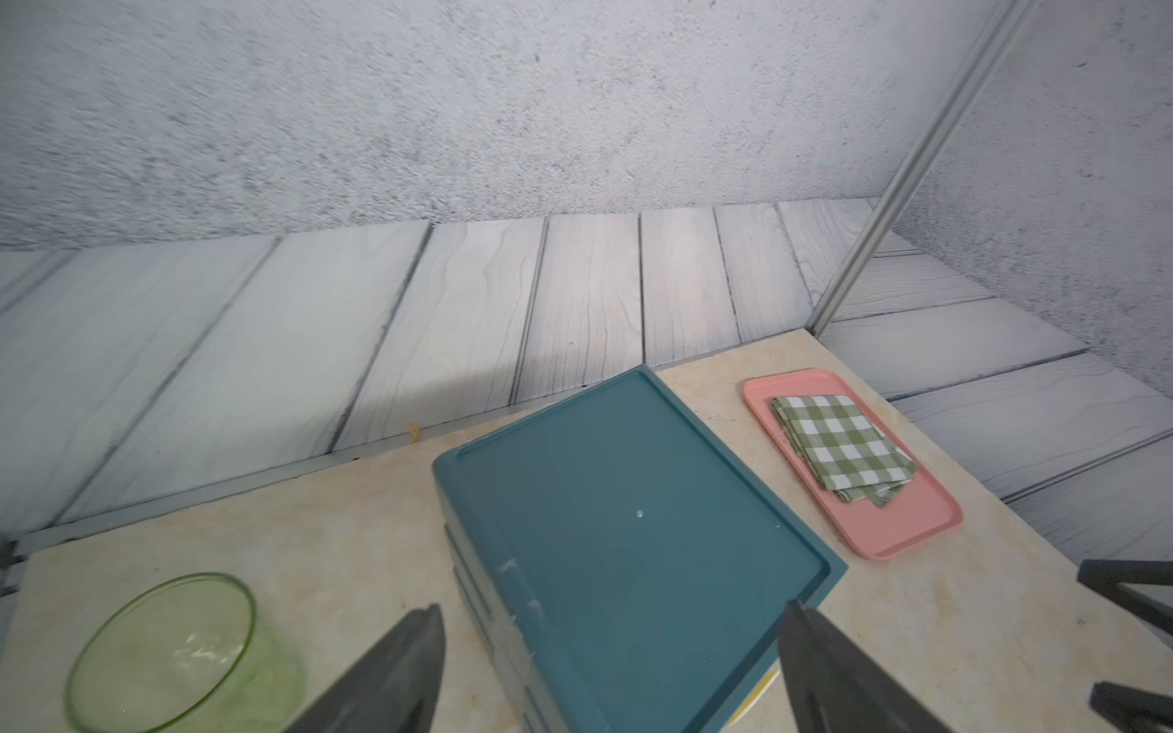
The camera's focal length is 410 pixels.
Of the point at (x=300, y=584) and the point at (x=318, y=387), the point at (x=300, y=584) is lower.
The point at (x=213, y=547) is 0.0 cm above the table.
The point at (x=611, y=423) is 21.3 cm above the table.
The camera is 44.6 cm above the table.
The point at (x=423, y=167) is 28.1 cm above the table.
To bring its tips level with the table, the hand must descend 34.4 cm.
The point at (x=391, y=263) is 20.8 cm above the table.
